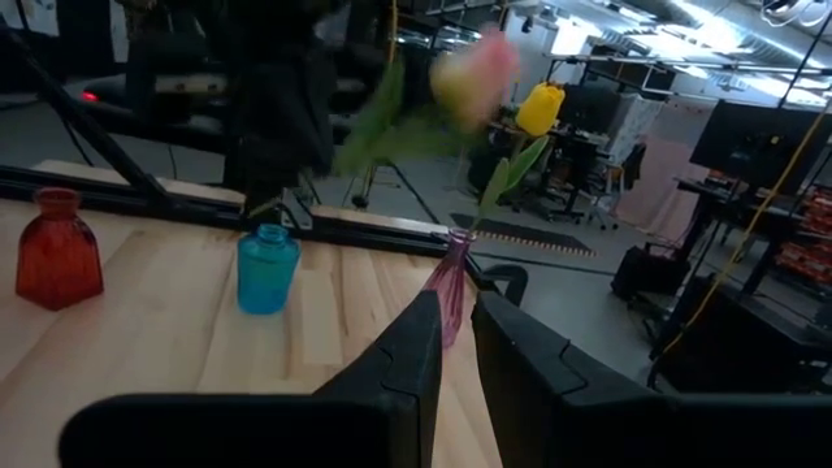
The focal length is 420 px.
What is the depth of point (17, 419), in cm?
29.9
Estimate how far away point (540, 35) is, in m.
5.359
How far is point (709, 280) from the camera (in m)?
2.075
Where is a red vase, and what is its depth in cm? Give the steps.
Location: (59, 265)
Opposite edges: (59, 189), (59, 308)
Size in the image = 308 - 189 = 119 px
Physical size ≈ 11.6 cm
Distance from the camera = focal length · physical size / size in the image = 420 · 11.6 / 119 = 40.9 cm
